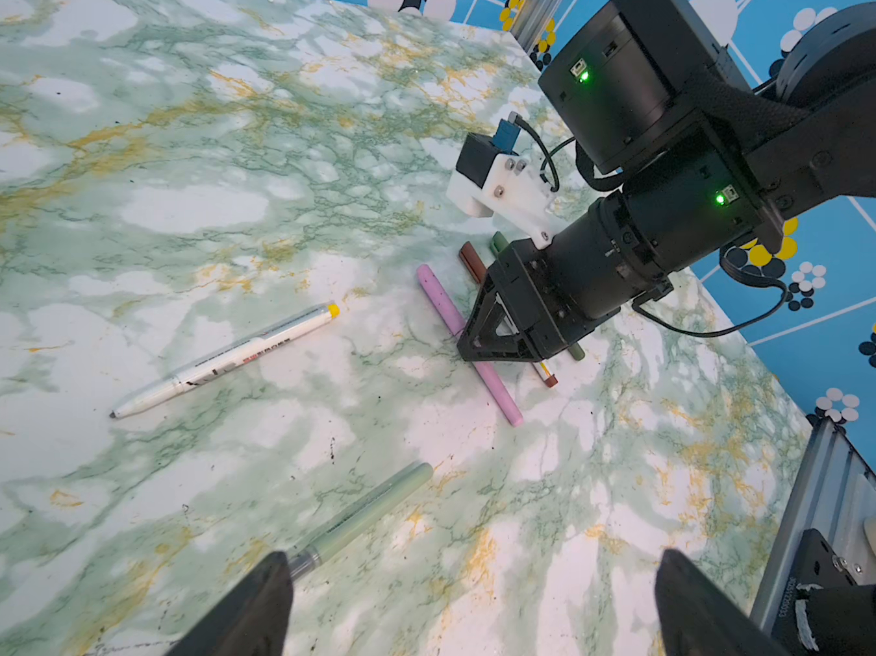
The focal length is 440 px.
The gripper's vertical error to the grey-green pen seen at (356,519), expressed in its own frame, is 10.5 cm down.
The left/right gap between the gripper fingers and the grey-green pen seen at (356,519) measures 5.9 cm to the left.
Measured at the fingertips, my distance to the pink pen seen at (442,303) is 25.9 cm.
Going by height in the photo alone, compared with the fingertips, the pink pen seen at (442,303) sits higher.
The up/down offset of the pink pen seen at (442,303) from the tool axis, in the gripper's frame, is 5.2 cm down.
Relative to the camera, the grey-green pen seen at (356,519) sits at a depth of 23.5 cm.
